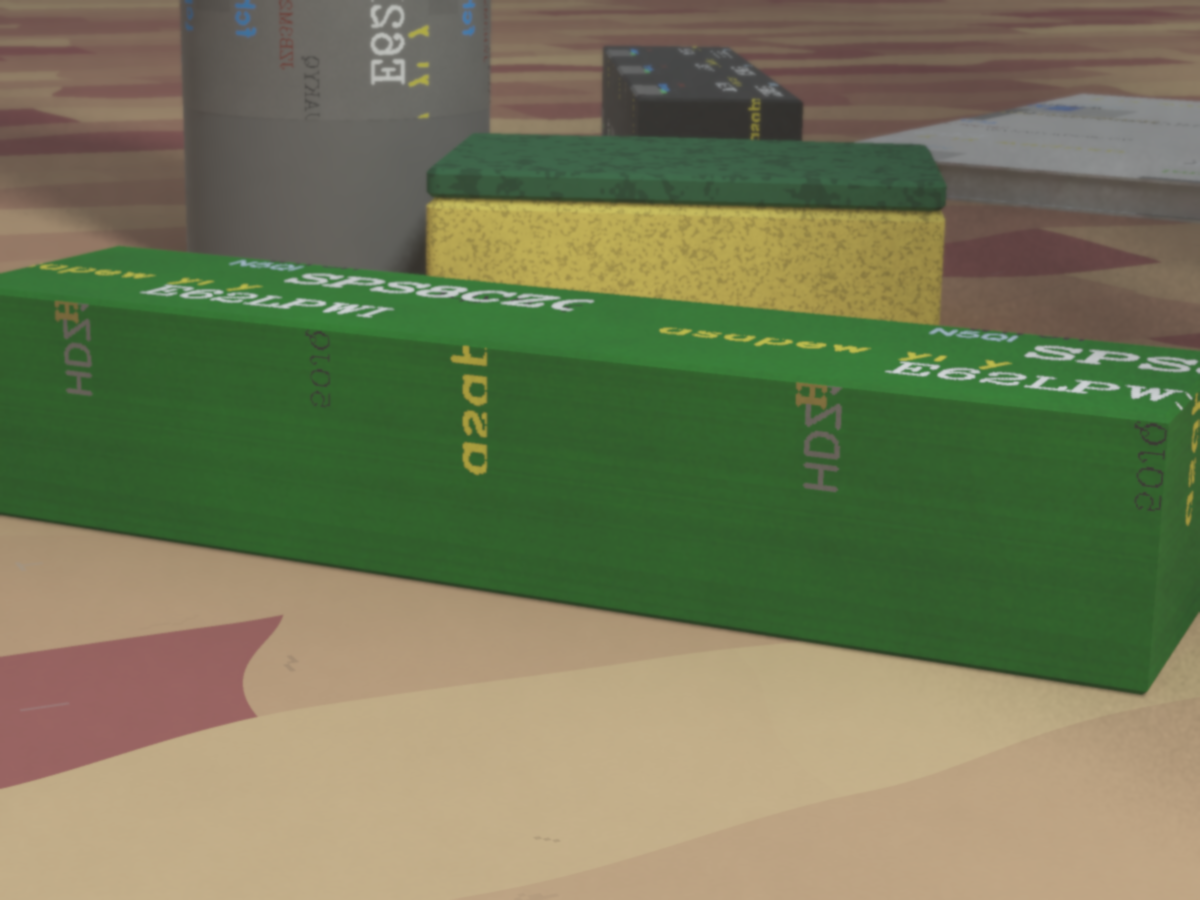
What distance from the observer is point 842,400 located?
290 millimetres

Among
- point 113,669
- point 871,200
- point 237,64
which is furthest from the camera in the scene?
point 237,64

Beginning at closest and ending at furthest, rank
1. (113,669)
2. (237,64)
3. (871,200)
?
(113,669) → (871,200) → (237,64)

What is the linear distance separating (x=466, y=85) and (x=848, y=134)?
0.36 metres

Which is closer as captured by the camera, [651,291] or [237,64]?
[651,291]

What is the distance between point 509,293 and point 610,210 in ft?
0.41

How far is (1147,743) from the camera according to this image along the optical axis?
268mm

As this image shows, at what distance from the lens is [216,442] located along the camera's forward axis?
0.33 metres

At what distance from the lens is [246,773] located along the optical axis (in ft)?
0.83

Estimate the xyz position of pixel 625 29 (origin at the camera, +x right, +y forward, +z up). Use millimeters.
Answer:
(16, 1446, 265)

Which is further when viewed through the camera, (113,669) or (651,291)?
(651,291)

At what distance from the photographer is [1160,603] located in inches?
11.15

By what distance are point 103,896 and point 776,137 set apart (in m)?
0.42

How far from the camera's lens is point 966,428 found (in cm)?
28.4

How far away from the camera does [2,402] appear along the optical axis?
0.35 metres

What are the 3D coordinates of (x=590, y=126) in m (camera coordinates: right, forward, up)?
(-0.004, 0.898, 0.127)

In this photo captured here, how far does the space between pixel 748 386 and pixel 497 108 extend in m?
0.68

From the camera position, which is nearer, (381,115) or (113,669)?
(113,669)

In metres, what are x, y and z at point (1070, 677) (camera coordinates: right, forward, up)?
(0.059, 0.286, -0.028)

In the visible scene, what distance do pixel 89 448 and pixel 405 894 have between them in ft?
0.45

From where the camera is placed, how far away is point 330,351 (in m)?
0.32

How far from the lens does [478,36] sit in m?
0.56

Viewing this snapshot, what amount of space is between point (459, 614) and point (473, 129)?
0.882 ft
